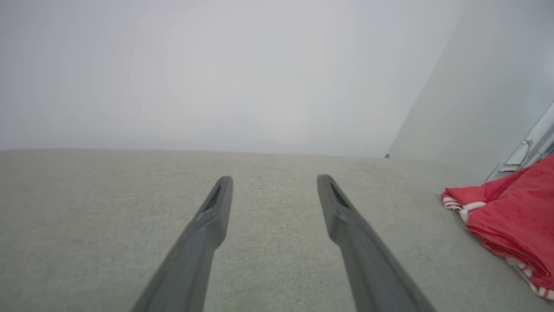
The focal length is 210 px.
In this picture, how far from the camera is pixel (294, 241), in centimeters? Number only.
21.9
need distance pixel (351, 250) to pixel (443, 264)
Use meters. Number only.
0.245
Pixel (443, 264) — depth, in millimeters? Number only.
223
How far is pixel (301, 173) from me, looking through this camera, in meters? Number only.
0.336
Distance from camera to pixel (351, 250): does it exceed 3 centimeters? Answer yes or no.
Yes.
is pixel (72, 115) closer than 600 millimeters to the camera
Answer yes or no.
Yes.
